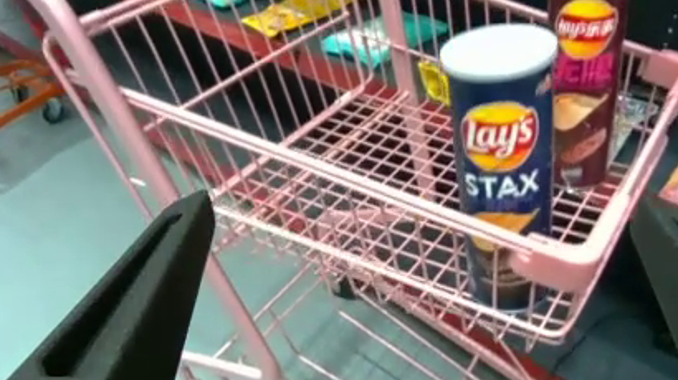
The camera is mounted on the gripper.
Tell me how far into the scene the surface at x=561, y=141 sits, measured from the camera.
Relative to the camera, the surface at x=561, y=141 sits at a depth of 493 mm.
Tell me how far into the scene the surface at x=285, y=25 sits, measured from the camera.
Relative to the camera, the surface at x=285, y=25 sits at a depth of 1041 mm.
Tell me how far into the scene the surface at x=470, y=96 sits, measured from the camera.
Relative to the camera, the surface at x=470, y=96 sits at a depth of 315 mm.
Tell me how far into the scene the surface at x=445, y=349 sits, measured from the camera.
Relative to the camera, the surface at x=445, y=349 sits at a depth of 1021 mm.
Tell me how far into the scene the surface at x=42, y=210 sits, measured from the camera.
Relative to the camera, the surface at x=42, y=210 sits at a depth of 1551 mm.
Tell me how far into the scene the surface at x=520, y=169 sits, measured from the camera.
Relative to the camera, the surface at x=520, y=169 sits at a depth of 334 mm.
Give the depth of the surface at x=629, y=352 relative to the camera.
Seen from the camera, the surface at x=629, y=352 lies at a depth of 894 mm.
